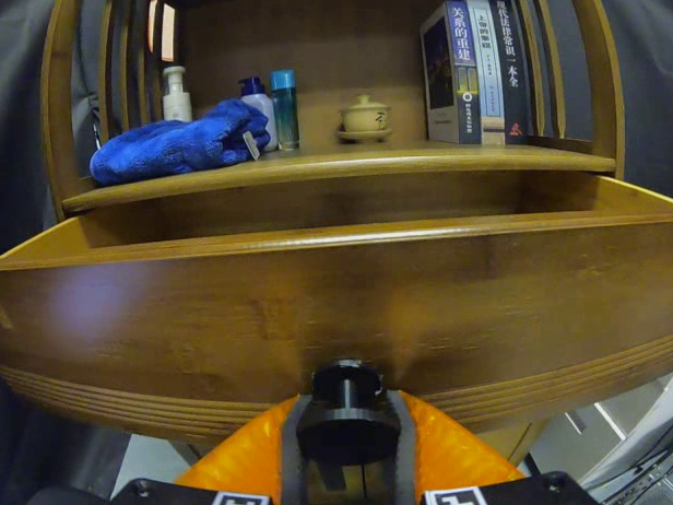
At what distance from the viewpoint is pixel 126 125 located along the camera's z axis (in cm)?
39.5

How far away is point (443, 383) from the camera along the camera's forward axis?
148 millimetres

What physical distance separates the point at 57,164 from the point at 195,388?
303mm

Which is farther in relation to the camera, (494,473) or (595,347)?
(595,347)

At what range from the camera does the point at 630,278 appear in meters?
0.132

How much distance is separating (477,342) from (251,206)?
333 millimetres

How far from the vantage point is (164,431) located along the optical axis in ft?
0.510

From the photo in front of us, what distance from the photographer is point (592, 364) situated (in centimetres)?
14.8

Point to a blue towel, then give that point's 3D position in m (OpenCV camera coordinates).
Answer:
(178,144), at (-0.154, -0.121, 0.311)

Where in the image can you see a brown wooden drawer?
(340, 310)

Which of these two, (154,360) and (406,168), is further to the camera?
(406,168)

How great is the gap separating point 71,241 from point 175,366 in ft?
0.768

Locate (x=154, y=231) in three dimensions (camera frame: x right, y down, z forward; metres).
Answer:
(-0.231, -0.032, 0.413)

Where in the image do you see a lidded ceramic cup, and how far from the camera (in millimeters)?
(364,117), 517 millimeters

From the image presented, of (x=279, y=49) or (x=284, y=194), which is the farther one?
(x=279, y=49)

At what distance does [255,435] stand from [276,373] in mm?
40

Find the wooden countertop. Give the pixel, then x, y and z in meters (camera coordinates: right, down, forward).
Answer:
(405, 161), at (0.055, -0.085, 0.276)

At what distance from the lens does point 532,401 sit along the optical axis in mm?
150

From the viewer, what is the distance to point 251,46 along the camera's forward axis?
1.792 ft

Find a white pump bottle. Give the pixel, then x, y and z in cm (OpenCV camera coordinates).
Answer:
(176,94), at (-26.0, -29.3, 48.4)

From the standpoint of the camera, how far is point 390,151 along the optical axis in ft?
1.160

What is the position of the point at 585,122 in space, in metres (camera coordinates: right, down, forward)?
(0.823, -0.504, 0.907)
